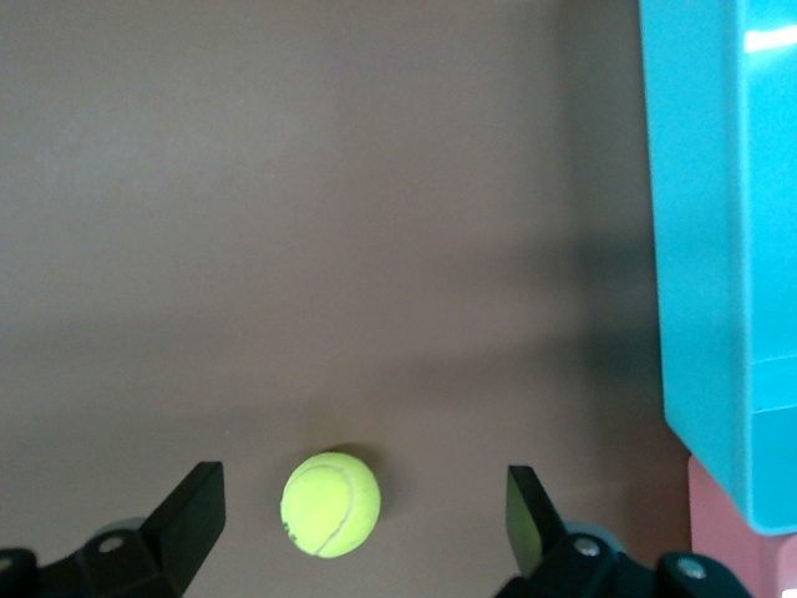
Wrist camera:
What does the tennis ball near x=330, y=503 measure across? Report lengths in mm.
Width-wise, the tennis ball near x=330, y=503 comes in at 63 millimetres.
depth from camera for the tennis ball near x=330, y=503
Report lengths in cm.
From the viewpoint of this photo, the tennis ball near x=330, y=503 is 29.6 centimetres away.
